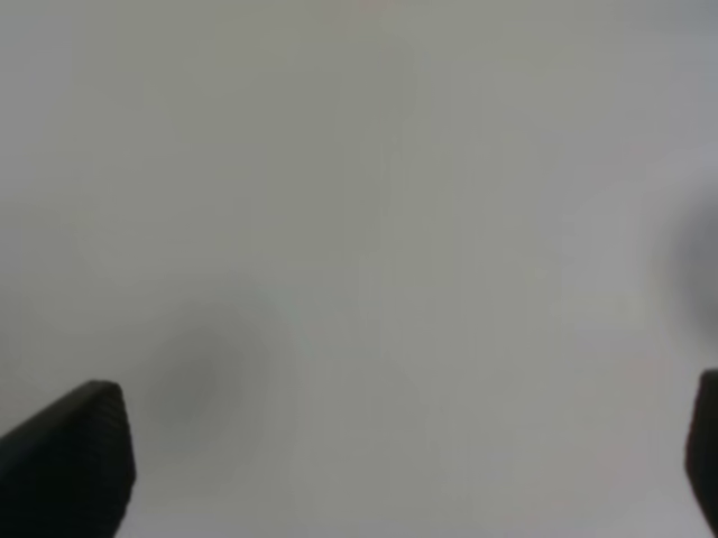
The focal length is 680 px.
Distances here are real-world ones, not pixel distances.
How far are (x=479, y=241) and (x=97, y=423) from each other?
162mm

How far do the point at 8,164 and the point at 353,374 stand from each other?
0.503ft

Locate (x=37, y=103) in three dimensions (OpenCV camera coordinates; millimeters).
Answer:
(-128, -66, 268)

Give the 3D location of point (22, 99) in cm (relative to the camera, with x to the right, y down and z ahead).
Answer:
(-13.4, -6.8, 26.9)

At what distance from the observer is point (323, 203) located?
0.254 metres

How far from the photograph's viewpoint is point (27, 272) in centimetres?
24.3

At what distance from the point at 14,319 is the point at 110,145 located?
7.3 cm

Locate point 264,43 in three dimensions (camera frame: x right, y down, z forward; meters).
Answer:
(-0.041, -0.092, 0.275)

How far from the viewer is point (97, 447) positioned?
0.362ft

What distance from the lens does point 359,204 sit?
25.2 centimetres

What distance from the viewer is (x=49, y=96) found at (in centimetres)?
26.9

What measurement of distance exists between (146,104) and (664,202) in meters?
0.199

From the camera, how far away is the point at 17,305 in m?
0.240

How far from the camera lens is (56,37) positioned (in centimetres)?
27.7

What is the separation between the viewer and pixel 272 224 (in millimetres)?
251

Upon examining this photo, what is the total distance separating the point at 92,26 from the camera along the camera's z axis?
0.912 ft

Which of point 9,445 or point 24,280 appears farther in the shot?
point 24,280

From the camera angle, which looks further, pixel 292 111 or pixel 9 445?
pixel 292 111

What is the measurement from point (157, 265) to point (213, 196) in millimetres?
33

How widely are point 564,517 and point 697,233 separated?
4.36 inches
